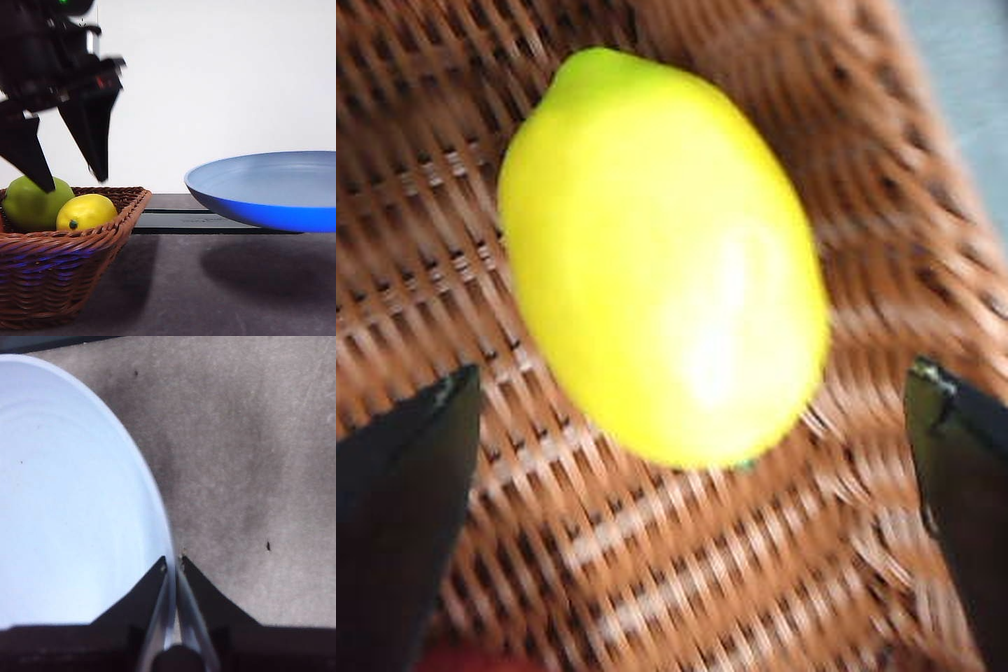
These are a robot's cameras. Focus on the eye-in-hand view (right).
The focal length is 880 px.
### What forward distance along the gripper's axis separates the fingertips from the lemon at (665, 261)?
2.1 cm forward.

